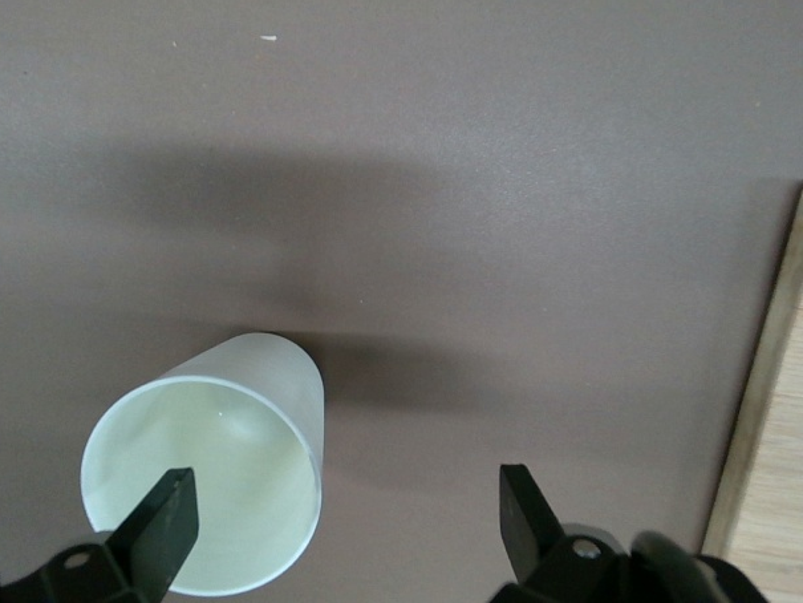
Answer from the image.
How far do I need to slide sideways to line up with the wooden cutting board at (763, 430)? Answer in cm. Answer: 17.5 to the right
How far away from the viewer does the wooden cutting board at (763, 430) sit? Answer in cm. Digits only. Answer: 21.8
